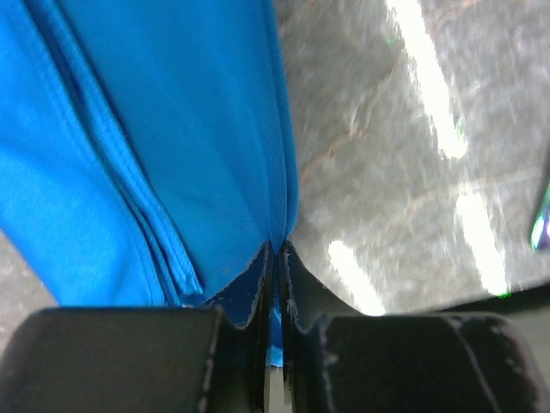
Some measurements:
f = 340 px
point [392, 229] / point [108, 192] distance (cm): 13.6
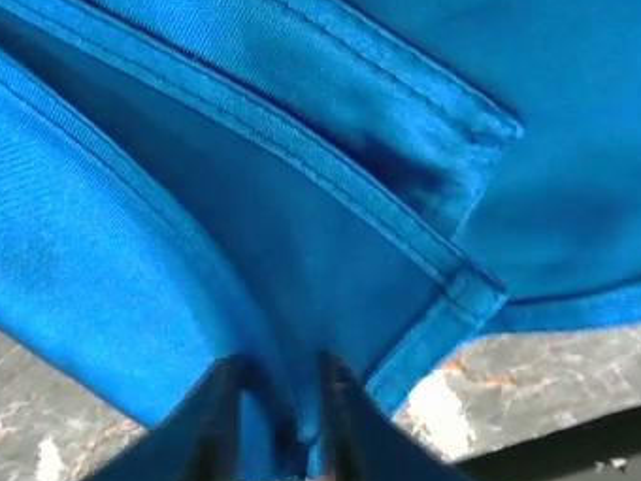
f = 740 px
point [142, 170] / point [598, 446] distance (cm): 15.6
